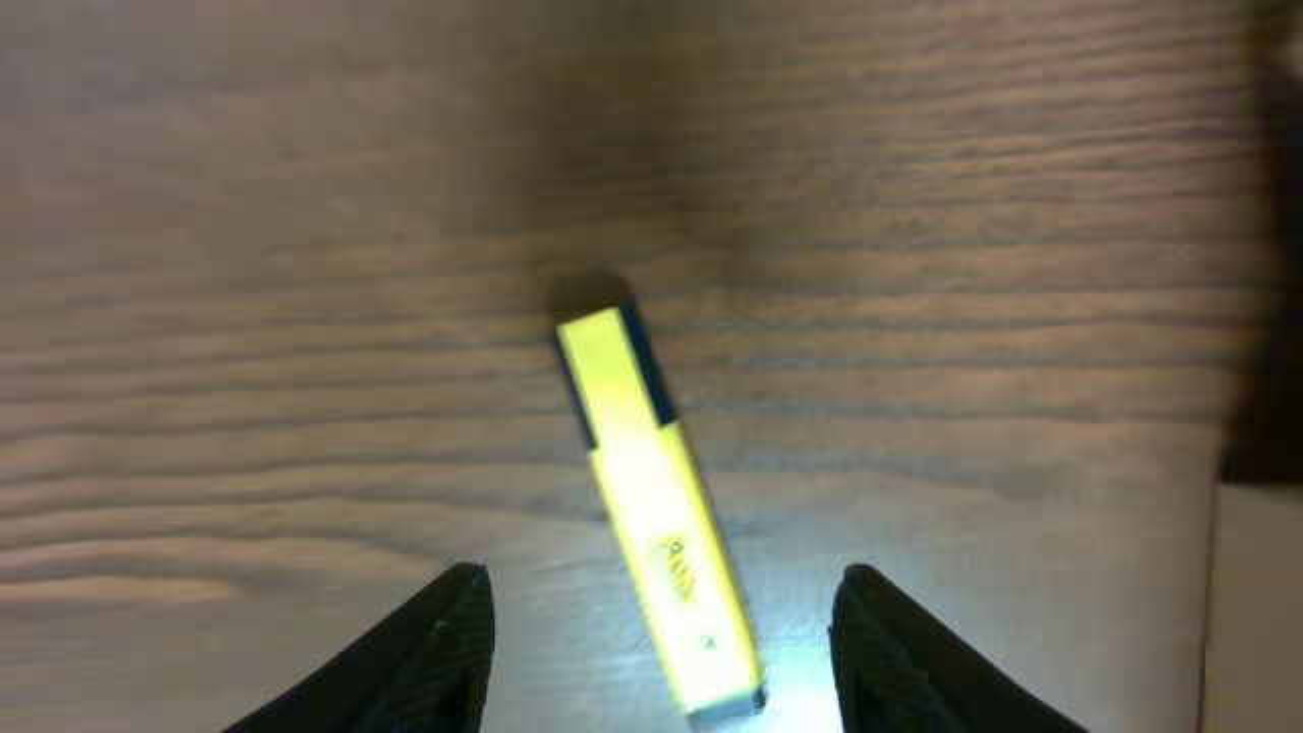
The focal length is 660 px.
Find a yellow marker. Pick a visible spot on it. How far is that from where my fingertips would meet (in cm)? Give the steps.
Where the fingertips would meet: pixel (650, 601), depth ≈ 9.5 cm
Yellow marker: pixel (640, 457), depth ≈ 16.8 cm
Ahead = object depth - fingertip depth = 16.8 - 9.5 = 7.3 cm
Right of the fingertips ≈ -0.3 cm
Down from the fingertips ≈ -1.1 cm
Straight-line distance = √(ahead² + right² + down²) = √(7.3² + (-0.3)² + (-1.1)²) = 7.4 cm
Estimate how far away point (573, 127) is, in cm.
17.8
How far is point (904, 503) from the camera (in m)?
0.18
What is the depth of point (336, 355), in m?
0.19
